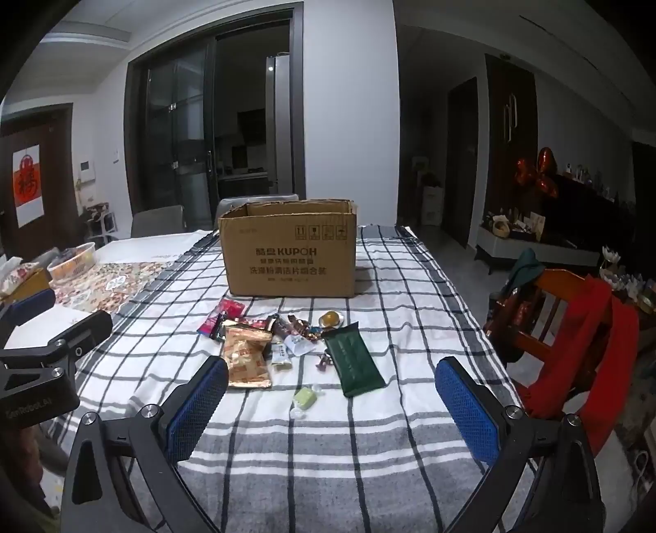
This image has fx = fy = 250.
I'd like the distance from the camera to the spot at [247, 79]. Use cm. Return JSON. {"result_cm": 274.5}
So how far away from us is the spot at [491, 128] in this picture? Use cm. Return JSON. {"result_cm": 177.8}
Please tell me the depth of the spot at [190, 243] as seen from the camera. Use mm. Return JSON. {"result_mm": 782}
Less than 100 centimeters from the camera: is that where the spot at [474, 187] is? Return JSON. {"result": false}
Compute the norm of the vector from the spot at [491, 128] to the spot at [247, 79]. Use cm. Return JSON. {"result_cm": 337.4}
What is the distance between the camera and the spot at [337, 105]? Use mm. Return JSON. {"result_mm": 1274}
